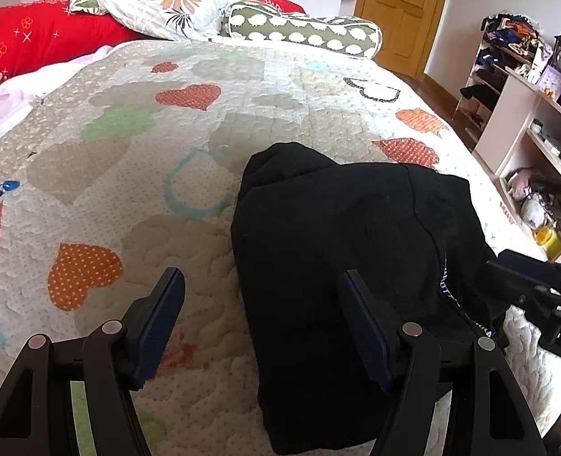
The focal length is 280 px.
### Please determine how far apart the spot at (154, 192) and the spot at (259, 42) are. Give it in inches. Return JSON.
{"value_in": 21.4}

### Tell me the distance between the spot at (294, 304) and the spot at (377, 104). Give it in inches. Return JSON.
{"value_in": 15.0}

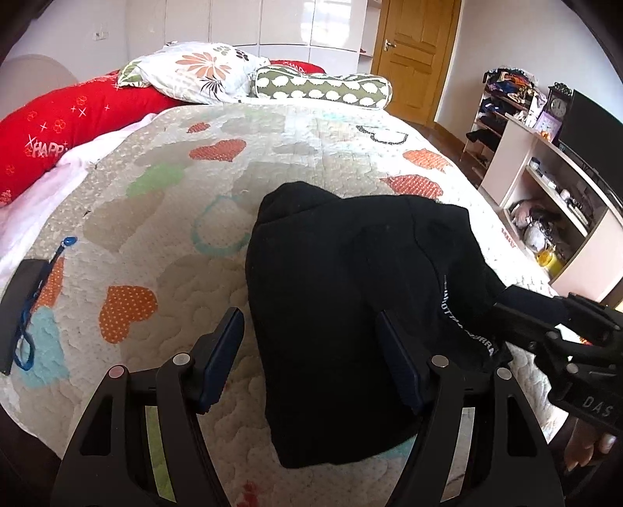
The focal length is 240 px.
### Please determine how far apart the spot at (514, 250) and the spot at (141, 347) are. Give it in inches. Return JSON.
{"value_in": 17.0}

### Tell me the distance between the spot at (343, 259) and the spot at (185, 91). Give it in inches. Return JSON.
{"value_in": 26.6}

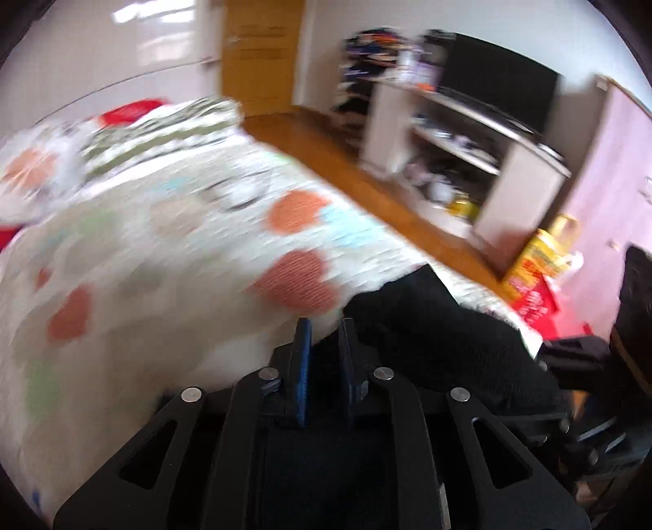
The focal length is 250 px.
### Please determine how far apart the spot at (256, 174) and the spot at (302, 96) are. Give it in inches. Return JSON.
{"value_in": 111.8}

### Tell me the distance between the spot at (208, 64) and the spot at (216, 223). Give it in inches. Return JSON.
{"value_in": 98.6}

